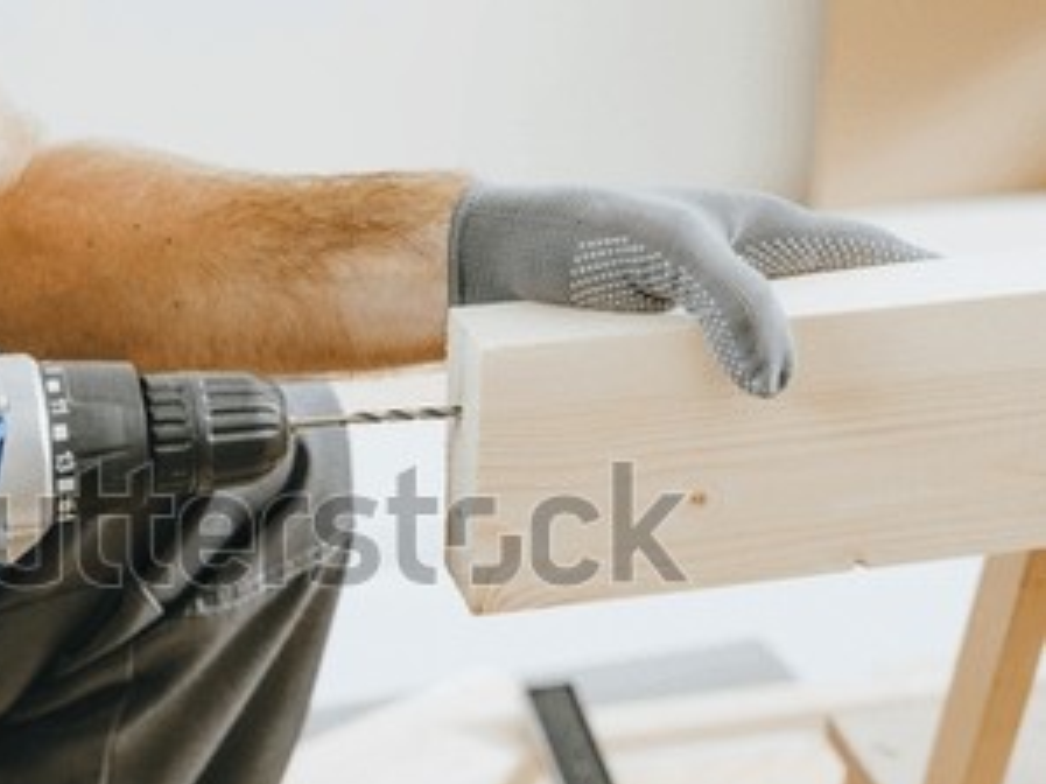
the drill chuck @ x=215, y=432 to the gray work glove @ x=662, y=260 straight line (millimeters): 169
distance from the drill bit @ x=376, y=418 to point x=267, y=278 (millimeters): 177
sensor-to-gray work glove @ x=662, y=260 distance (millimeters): 969
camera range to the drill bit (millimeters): 1003
